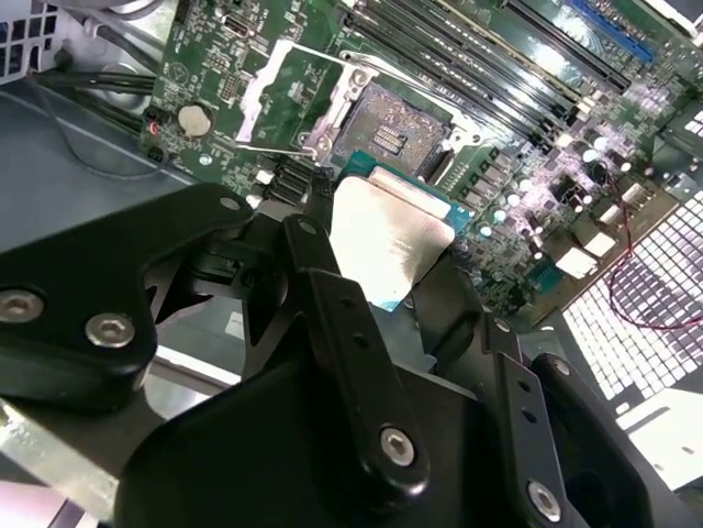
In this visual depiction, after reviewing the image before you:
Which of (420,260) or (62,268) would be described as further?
(420,260)

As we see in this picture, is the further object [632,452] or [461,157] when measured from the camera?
[461,157]

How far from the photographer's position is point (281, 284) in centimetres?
10.2

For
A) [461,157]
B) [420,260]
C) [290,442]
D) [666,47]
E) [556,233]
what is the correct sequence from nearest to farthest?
[290,442] → [420,260] → [666,47] → [461,157] → [556,233]

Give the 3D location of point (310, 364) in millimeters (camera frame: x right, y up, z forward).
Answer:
(-7, -18, 77)

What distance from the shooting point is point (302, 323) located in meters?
0.087

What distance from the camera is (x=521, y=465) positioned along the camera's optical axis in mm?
70

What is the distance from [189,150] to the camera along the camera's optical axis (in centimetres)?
29.0

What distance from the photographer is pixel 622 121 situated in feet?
0.873

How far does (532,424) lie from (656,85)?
0.259 metres

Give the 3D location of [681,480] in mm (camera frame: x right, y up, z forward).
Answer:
(394, -259, 512)

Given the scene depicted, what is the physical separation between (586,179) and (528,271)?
0.256 feet

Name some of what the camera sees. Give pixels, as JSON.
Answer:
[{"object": "cpu cover", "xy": [254, 95]}]

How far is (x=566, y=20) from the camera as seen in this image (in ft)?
0.760

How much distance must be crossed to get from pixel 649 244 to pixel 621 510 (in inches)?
9.26

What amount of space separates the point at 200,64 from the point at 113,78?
0.062 meters

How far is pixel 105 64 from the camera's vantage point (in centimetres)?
27.9

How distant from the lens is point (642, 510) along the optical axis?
0.078 metres
